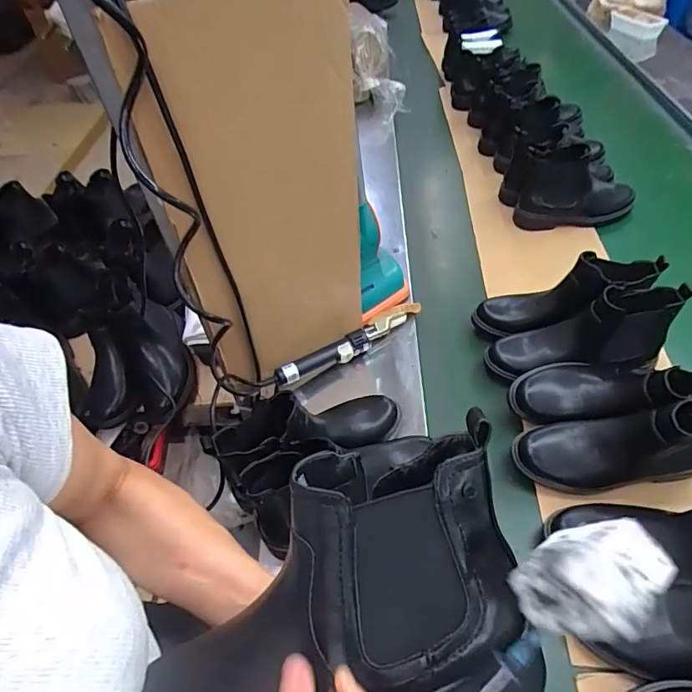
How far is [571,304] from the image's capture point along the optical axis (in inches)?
29.17

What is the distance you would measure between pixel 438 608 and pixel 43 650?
0.606 ft

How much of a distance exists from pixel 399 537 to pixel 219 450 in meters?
0.333

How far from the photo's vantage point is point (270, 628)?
0.272 m

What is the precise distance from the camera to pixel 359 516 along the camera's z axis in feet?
0.828

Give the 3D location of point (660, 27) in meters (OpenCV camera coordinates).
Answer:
(1.108, -1.123, 1.677)

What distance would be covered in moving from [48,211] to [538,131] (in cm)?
114.9

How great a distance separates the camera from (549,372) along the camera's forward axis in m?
0.700

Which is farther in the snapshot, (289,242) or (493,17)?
(493,17)

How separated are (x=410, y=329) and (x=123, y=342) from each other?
0.499 meters

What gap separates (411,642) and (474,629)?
3.5 centimetres

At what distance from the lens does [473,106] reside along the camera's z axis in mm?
1401

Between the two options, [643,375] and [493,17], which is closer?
[643,375]

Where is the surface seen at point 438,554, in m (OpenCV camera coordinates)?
(0.049, 0.111, 0.254)

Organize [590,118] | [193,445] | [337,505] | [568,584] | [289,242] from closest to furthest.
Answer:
[568,584] < [337,505] < [289,242] < [193,445] < [590,118]

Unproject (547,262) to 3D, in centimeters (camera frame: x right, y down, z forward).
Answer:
(44.0, -18.1, 103.8)

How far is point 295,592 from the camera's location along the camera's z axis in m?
0.269

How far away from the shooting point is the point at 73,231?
114.1cm

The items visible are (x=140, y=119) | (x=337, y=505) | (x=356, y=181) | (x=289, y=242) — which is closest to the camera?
(x=337, y=505)

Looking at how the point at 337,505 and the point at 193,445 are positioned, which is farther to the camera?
the point at 193,445

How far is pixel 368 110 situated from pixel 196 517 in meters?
1.440

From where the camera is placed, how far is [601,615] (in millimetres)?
205

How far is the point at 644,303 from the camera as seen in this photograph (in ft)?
2.212
